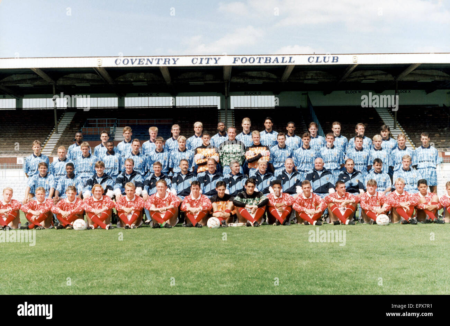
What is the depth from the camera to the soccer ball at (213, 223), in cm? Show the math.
Opposite edges: (206, 222), (220, 222)
True size parallel to the image plane ≈ 25.7 cm
Size in pixels = 220 − 206 = 14 px
Focal length ≈ 390 px
Depth = focal length × true size / size in pixels = 390 × 25.7 / 14 = 715.9 cm
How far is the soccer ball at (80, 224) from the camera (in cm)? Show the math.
Opposite edges: (72, 224), (87, 224)
True size parallel to the image plane ≈ 27.7 cm
Size in pixels = 87 − 72 = 15 px
Depth = focal length × true size / size in pixels = 390 × 27.7 / 15 = 720.2 cm
